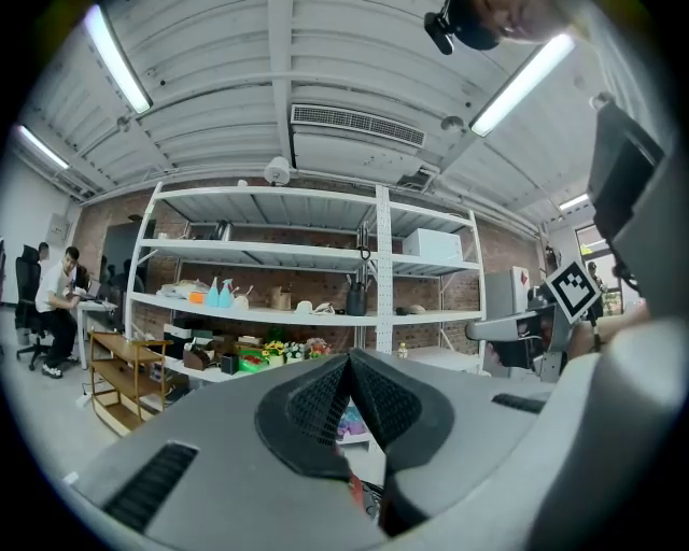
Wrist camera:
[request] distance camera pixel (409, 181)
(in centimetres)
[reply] The camera is 190cm from pixel (409, 181).
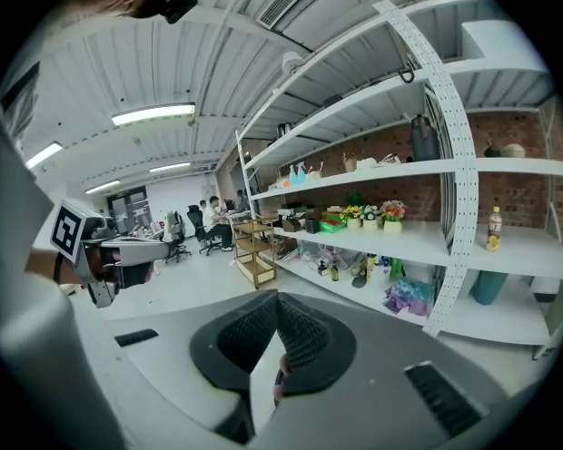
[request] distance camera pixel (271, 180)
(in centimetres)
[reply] The camera is 236cm from pixel (271, 180).
